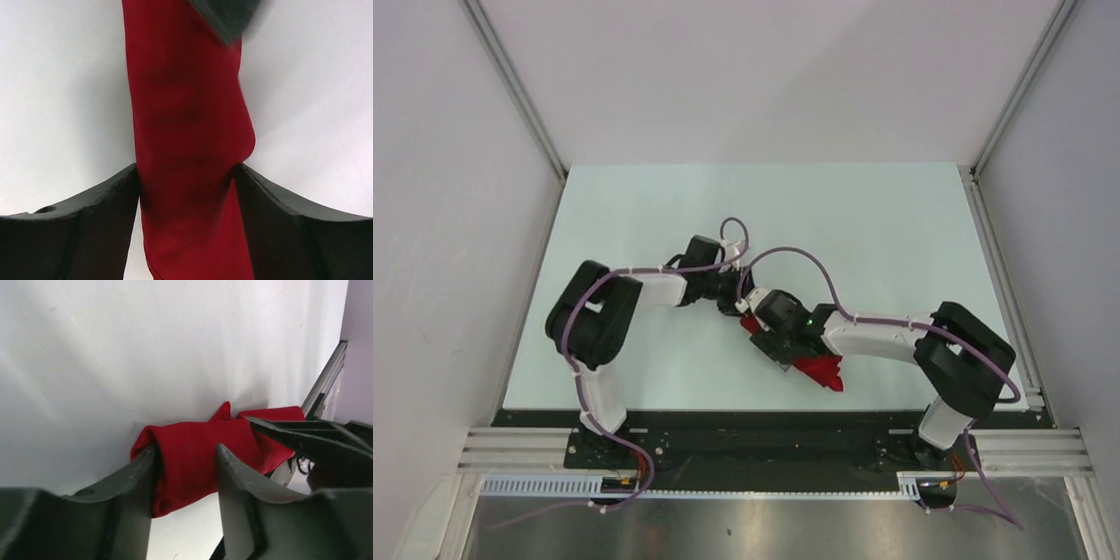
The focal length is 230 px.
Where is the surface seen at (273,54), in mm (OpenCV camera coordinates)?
(52, -54, 141)

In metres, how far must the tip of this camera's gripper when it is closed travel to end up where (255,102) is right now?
0.062

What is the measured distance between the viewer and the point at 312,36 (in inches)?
5.53

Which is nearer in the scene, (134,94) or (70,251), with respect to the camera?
(70,251)

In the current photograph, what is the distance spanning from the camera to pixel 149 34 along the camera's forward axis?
10.5cm

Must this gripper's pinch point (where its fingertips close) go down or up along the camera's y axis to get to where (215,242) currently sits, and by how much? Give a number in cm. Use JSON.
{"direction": "down", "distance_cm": 4.5}

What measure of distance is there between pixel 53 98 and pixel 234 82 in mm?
103

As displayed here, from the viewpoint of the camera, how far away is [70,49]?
0.121 metres

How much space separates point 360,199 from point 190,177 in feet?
0.592

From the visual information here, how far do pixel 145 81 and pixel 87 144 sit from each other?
0.199ft

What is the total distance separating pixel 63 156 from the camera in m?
0.143

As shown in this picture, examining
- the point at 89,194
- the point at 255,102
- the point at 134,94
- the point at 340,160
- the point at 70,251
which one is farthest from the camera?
the point at 340,160

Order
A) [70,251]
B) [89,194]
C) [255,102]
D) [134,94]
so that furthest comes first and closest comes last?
[255,102] > [134,94] > [89,194] > [70,251]

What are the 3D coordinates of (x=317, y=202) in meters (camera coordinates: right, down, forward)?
(0.112, 0.053, 0.198)

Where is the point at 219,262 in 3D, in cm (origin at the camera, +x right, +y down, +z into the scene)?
(1.9, 7.7, 14.4)

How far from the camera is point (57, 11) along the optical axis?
113 mm

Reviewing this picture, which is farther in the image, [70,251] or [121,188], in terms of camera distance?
[121,188]

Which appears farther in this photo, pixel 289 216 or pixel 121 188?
pixel 121 188

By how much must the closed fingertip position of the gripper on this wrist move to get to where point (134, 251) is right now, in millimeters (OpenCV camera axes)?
(-43, 72, 34)

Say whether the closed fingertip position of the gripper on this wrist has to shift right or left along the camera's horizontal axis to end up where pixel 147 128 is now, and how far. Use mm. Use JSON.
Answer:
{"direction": "left", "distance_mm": 20}

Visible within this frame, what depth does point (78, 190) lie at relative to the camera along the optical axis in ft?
0.505

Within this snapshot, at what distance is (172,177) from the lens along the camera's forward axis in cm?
12.2

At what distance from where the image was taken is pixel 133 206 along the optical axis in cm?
12.9

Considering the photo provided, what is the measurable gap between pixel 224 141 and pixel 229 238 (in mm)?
67

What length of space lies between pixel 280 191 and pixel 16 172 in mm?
154

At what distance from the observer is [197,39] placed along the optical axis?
0.350 ft

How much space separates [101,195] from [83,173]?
69mm
